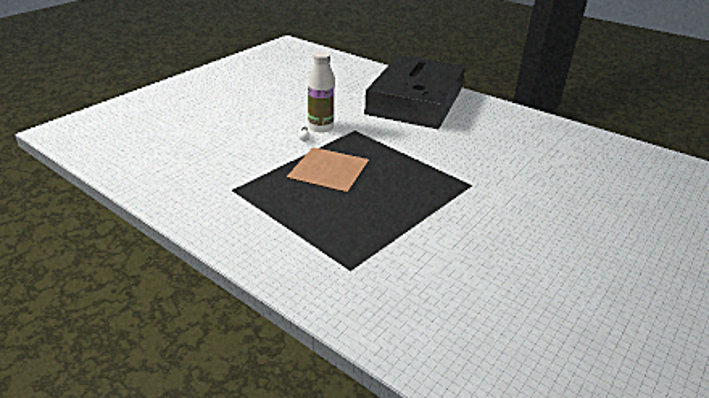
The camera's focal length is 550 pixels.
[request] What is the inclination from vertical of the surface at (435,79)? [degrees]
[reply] 90
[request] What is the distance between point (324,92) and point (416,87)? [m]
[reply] 0.210
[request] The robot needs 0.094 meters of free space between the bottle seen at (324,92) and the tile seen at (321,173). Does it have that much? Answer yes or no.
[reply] No
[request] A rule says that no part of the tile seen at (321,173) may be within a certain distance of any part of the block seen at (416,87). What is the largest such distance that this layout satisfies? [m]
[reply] 0.165
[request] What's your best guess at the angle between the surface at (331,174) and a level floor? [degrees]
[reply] 0
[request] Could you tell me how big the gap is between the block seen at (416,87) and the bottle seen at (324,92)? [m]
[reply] 0.076
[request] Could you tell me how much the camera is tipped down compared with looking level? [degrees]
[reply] 35
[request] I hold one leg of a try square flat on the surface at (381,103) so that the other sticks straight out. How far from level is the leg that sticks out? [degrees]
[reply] 0
